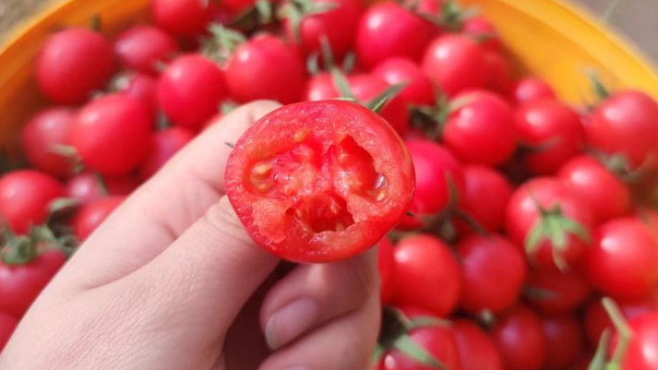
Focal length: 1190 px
The true width of the red tomato at 319,180 is 3 cm.
The distance from the camera to the red tomato at 319,180 is 21 cm.
